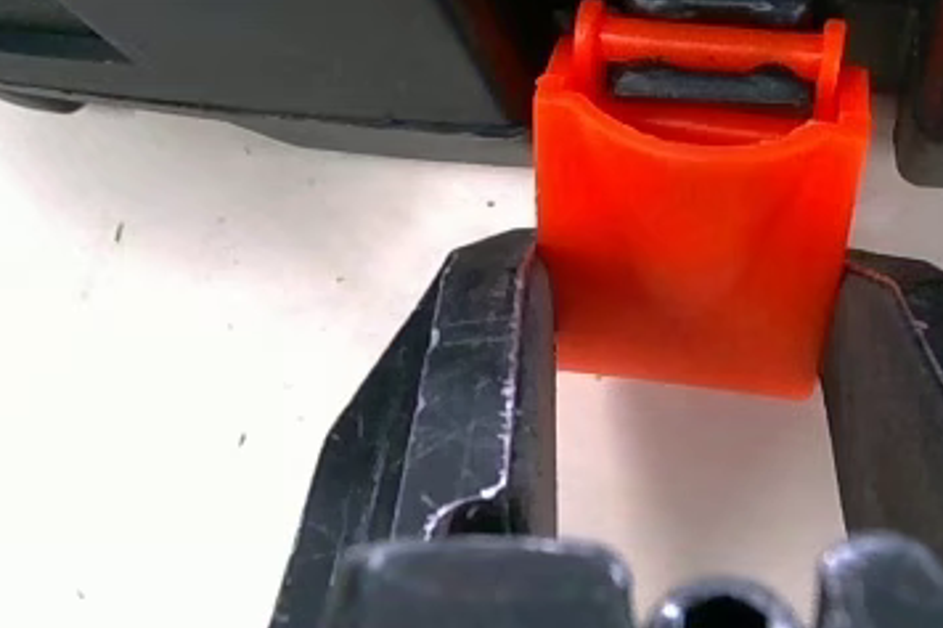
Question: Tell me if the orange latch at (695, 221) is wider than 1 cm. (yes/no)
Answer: yes

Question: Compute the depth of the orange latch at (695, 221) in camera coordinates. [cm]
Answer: 8.8 cm

